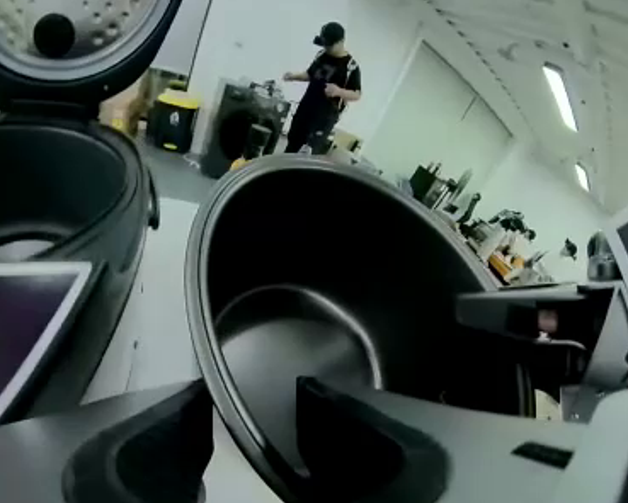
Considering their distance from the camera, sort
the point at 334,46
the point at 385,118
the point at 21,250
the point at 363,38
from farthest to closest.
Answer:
the point at 385,118, the point at 363,38, the point at 334,46, the point at 21,250

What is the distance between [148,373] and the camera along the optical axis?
22.0cm

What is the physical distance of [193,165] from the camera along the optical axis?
2189 mm

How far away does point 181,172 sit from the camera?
6.627 feet

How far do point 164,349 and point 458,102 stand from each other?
181.94 inches

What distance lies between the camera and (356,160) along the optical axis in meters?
3.016

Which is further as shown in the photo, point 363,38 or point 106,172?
point 363,38

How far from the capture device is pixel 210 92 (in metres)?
2.250

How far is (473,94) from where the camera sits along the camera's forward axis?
3439 mm

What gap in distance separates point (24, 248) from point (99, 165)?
0.471ft

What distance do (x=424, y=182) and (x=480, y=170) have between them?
1.767 m

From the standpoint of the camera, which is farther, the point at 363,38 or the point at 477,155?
the point at 477,155

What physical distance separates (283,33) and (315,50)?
38.9cm

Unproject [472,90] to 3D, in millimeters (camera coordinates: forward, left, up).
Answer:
(3390, -2483, 2365)

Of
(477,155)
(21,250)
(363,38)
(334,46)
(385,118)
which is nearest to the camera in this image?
(21,250)

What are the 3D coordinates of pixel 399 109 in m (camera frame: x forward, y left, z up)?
(3.227, -1.191, 1.866)

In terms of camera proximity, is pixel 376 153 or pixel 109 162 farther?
pixel 376 153

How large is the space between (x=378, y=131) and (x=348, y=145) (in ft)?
1.598

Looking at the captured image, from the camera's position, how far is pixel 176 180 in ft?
6.169

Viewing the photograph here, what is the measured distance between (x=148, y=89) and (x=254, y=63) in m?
1.178

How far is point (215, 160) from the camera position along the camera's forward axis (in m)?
2.086

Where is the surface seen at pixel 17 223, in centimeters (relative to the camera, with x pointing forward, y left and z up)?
(17.1, 32.8, 3.4)

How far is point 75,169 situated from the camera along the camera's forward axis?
0.182 metres
